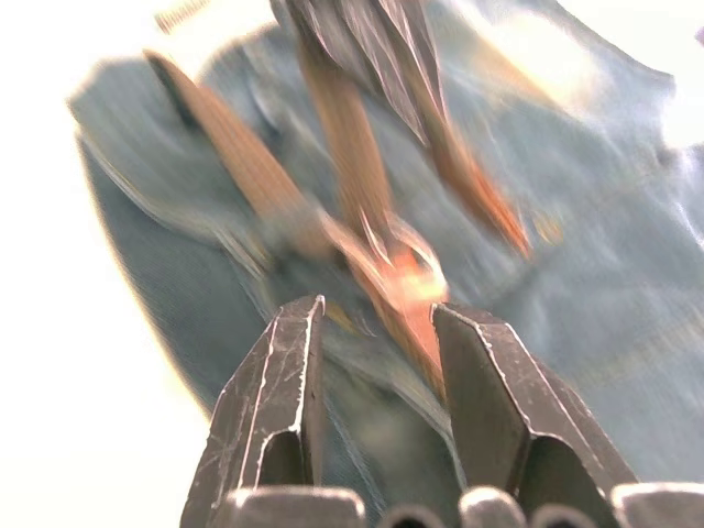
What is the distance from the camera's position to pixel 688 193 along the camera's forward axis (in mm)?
302

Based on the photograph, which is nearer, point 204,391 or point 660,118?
point 204,391

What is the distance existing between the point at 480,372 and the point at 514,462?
0.050 feet

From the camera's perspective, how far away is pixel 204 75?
24.7 cm

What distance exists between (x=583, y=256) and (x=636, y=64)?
0.270 m

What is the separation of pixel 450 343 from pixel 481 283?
0.136 metres

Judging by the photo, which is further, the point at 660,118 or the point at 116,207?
the point at 660,118

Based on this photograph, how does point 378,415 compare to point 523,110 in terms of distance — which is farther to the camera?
point 523,110

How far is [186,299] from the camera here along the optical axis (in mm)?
179

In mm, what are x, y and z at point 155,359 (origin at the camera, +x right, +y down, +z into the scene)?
(-78, 39, 168)

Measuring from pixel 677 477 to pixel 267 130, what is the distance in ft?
0.854

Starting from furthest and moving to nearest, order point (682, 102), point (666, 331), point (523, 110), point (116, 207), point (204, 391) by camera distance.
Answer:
1. point (682, 102)
2. point (523, 110)
3. point (666, 331)
4. point (116, 207)
5. point (204, 391)

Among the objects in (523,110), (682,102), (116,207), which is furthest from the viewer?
(682,102)

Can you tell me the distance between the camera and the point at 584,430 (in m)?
0.060

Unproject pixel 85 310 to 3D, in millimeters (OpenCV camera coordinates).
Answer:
(-108, 20, 171)

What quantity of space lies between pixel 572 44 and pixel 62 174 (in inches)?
16.16

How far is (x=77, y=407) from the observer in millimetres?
153

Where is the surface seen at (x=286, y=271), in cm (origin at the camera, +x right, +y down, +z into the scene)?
(-2.9, 0.4, 18.4)

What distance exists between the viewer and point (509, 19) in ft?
1.205

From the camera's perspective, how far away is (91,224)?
19.0 centimetres

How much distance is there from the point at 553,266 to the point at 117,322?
0.219 metres

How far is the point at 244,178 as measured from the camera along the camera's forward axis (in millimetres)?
191

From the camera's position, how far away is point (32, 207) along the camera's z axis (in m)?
0.187
